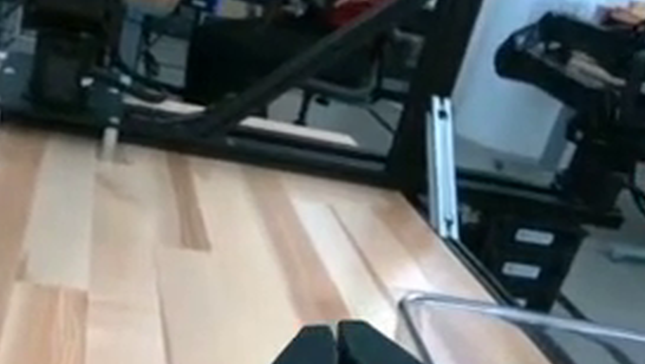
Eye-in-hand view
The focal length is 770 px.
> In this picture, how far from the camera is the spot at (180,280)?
49.9 centimetres
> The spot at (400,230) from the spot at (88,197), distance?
28.1 centimetres
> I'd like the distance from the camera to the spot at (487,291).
63.0 centimetres
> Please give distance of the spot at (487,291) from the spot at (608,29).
35.6 centimetres
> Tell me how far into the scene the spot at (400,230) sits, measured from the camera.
70.3 centimetres
